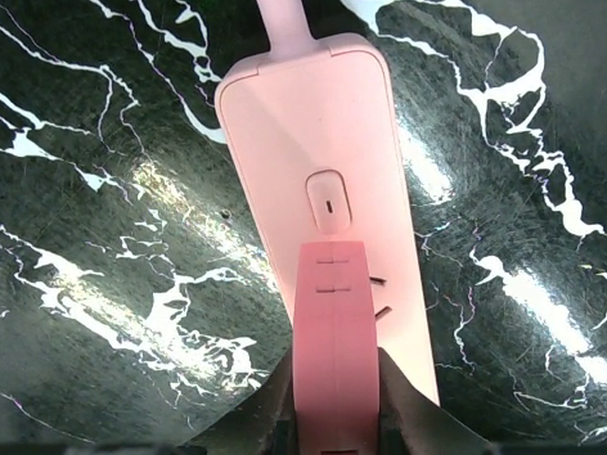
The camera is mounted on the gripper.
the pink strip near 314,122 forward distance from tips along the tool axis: 3 centimetres
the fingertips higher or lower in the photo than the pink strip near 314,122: lower
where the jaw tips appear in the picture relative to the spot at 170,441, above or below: above
